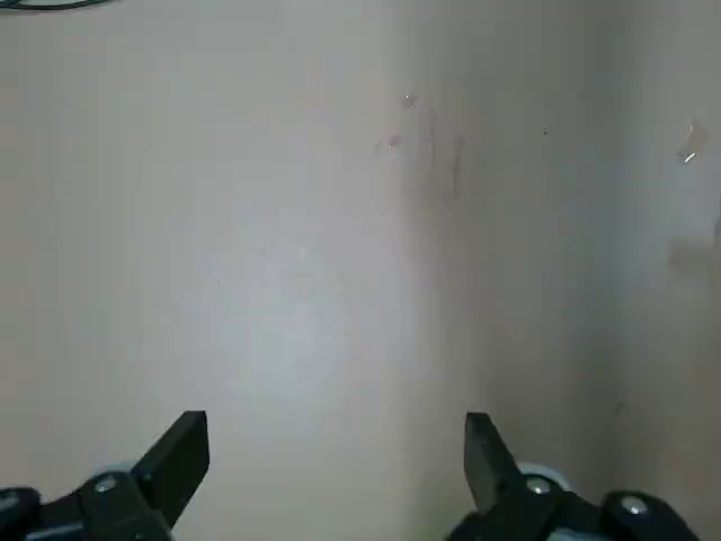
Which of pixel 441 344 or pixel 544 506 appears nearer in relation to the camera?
pixel 544 506

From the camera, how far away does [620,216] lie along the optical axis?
552 millimetres

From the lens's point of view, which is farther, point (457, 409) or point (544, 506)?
point (457, 409)

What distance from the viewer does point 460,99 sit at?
0.534m

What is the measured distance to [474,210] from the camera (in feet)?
1.820

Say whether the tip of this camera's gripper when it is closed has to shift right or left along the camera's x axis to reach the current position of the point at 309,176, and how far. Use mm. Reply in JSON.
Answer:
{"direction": "left", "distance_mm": 59}

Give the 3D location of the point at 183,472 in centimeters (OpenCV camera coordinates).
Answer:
(-5.1, 5.5, 12.3)

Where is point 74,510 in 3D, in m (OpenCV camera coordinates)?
(-0.061, 0.050, 0.092)

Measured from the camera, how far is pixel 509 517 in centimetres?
8.5

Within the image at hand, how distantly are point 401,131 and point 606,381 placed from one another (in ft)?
1.405

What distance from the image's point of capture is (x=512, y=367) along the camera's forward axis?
1.915 ft

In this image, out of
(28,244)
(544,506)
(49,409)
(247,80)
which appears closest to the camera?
(544,506)

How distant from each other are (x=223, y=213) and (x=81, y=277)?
0.693 ft

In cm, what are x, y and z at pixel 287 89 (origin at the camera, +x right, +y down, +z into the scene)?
(-9.1, -22.9, 53.4)

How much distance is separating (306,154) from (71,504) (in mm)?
494

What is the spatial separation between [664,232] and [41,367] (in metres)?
0.848

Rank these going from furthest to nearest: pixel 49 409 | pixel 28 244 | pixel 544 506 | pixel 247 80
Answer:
pixel 49 409 > pixel 28 244 > pixel 247 80 > pixel 544 506

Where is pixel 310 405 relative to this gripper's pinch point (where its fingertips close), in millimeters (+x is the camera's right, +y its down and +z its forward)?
(-63, 124, 439)

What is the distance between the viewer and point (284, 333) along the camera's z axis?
22.90 inches

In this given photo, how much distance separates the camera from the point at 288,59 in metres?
0.528

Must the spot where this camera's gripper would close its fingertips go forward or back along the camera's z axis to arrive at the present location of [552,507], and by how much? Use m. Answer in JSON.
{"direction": "back", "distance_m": 0.067}

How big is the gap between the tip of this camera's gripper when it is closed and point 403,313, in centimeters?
42.4

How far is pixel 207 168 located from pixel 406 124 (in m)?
0.255

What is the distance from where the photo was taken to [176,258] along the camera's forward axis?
0.569 metres

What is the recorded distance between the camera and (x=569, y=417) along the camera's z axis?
0.593m

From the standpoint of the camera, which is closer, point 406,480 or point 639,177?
point 639,177

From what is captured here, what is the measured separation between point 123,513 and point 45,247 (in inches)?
24.17
